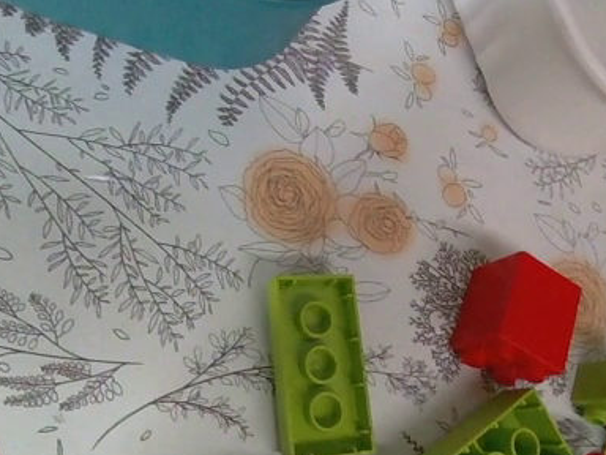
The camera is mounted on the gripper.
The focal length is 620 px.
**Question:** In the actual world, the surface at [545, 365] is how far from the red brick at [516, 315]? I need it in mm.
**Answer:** 22

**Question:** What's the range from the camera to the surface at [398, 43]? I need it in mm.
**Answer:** 293

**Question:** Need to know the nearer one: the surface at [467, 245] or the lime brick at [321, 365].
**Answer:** lime brick at [321, 365]

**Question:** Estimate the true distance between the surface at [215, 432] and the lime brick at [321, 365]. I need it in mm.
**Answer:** 43

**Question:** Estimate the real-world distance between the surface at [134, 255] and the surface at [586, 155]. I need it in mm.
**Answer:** 227

